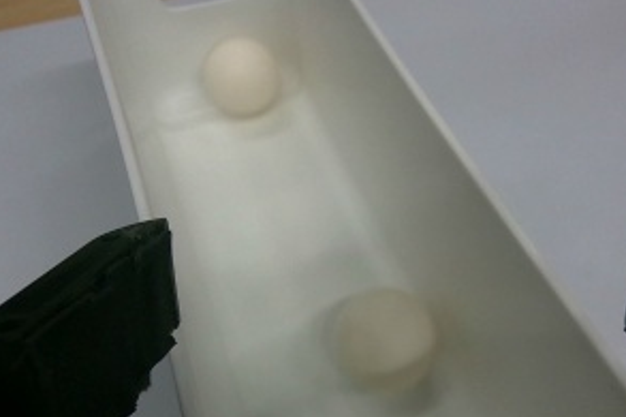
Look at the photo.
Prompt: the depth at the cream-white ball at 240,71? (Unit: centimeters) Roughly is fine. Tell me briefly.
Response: From the viewpoint of this photo, the cream-white ball at 240,71 is 26 cm away.

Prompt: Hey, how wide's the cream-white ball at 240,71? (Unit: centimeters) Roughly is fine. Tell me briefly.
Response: The width across the cream-white ball at 240,71 works out to 4 cm.

